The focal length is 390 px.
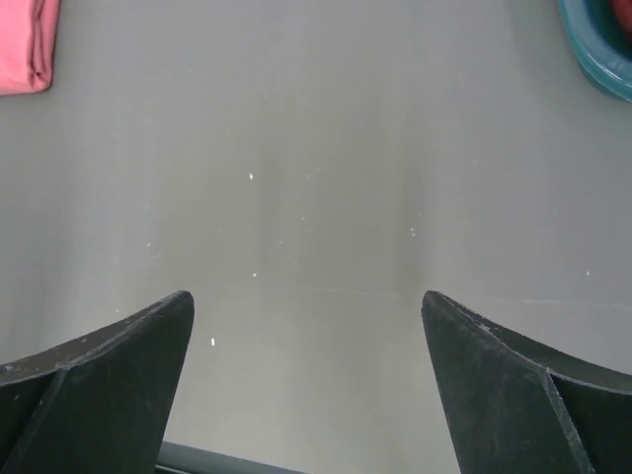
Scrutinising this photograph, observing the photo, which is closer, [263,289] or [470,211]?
[470,211]

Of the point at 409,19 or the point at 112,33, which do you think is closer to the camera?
the point at 409,19

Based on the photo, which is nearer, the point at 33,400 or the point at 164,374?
the point at 33,400

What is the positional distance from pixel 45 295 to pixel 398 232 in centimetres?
47.5

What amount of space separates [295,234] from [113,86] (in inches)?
12.76

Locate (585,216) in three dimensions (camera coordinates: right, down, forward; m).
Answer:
(0.221, -0.019, 0.314)

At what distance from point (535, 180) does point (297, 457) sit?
0.346 metres

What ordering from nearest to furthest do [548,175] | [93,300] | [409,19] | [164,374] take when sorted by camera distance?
1. [164,374]
2. [548,175]
3. [409,19]
4. [93,300]

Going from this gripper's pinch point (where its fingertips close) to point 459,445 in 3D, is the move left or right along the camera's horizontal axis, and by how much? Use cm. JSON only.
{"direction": "right", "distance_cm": 4.5}

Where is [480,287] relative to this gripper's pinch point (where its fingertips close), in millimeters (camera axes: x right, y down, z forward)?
(148, 22, 189)

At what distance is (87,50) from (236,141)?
27.9cm

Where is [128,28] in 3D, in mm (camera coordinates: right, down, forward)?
(-241, -273, 493)

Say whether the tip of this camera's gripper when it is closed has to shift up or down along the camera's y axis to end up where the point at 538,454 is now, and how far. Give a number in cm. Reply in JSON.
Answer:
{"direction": "down", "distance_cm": 2.1}

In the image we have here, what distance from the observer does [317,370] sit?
38.5 centimetres

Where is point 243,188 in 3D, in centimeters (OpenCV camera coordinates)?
(-7.9, -5.7, 42.3)

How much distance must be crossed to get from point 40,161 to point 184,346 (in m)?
0.539

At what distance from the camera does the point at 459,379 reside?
0.364 ft

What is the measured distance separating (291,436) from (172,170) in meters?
0.324

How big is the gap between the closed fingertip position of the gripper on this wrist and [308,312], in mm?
247

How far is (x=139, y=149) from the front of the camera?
1.557ft

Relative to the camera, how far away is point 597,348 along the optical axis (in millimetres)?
307

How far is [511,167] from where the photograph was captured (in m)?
0.335

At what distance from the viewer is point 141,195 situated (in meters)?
0.470

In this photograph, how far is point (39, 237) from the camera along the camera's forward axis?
1.726ft

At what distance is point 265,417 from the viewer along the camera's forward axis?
0.402 m

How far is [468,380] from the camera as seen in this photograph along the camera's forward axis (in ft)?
0.344

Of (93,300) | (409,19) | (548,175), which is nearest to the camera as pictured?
(548,175)
